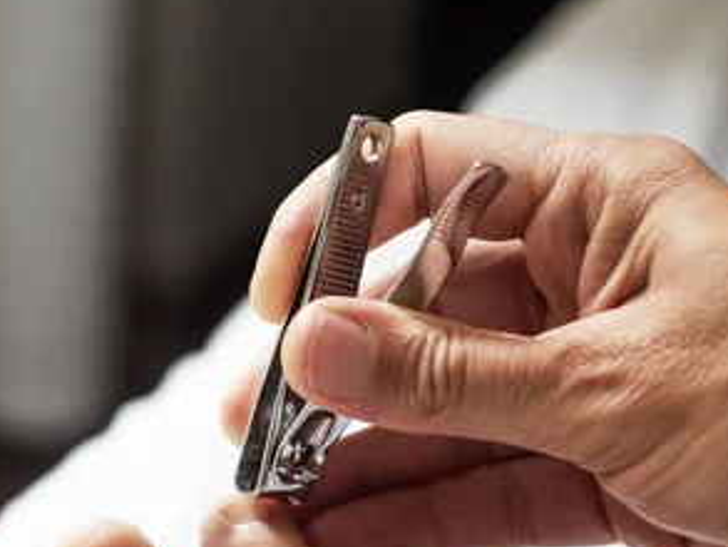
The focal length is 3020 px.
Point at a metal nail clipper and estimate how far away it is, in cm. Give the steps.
Position in the image: (341, 272)
Edge pixels: (257, 491), (391, 128)
Span in pixels = √((391 − 257)² + (491 − 128)²) = 387 px
Real span ≈ 8.0 cm
Distance = focal length × real span / span in pixels = 3020 × 8.0 / 387 = 62.4 cm
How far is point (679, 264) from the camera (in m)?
0.605
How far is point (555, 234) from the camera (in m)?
0.644
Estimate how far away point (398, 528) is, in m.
0.662
